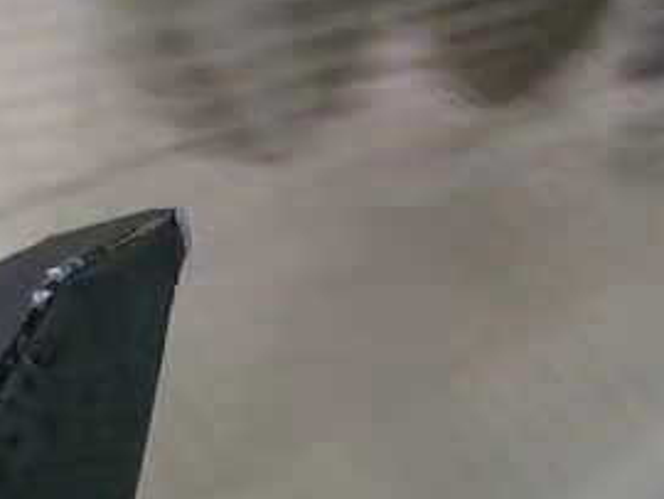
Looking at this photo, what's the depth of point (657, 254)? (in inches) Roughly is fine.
15 in.
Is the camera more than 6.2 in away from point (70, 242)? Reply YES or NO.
NO.
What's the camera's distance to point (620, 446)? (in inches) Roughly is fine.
Maybe 12 in.
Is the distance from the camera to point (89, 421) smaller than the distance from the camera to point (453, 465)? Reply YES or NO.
YES.
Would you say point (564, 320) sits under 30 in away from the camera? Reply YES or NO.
YES.
